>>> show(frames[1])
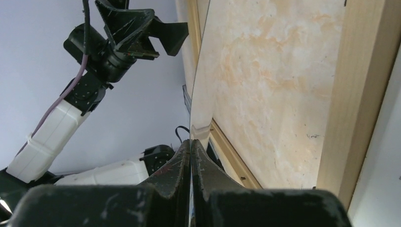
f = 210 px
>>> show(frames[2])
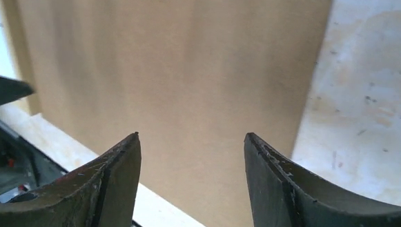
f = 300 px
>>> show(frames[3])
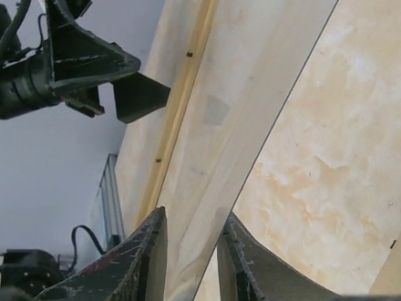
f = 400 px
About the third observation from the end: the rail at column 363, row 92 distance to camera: 8.9 cm
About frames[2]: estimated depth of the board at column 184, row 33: 18.6 cm
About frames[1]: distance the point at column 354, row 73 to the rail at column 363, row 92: 0.9 cm
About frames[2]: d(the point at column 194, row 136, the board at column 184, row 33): 7.5 cm
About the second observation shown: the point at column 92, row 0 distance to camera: 22.7 cm
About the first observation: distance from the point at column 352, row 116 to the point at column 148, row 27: 40.7 cm
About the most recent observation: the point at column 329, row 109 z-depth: 21.7 cm
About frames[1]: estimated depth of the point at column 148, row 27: 42.2 cm
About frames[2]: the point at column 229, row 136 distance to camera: 19.9 cm
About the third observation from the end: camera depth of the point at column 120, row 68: 42.5 cm
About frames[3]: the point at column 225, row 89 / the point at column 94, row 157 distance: 48.1 cm
